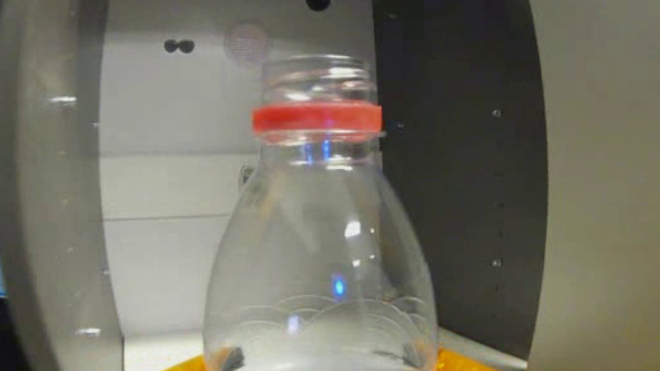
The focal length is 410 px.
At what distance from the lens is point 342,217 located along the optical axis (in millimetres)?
93

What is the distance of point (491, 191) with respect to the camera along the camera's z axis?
38.0 cm

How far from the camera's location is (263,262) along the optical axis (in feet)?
0.304

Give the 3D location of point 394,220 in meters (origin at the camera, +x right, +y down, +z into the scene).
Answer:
(0.016, 0.010, 0.100)

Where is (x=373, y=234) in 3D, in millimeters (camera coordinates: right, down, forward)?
(10, 13, 94)

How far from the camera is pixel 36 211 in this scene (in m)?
0.142

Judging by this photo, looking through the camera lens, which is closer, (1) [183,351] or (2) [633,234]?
(2) [633,234]

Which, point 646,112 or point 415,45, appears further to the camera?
point 415,45

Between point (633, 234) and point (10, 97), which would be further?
point (633, 234)

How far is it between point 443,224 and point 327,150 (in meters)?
0.383

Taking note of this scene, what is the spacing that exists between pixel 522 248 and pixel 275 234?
1.064ft

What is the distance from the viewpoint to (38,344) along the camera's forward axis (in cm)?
12.8

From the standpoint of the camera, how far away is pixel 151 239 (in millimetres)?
422

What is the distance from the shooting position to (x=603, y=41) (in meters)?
0.239

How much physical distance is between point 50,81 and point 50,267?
10.4 cm

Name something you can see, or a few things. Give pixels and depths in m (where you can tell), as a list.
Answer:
- open cabinet (220, 113): 0.448 m
- clear plastic bottle (318, 291)

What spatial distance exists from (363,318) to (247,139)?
0.398 m

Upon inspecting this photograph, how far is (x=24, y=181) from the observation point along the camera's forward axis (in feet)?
0.422
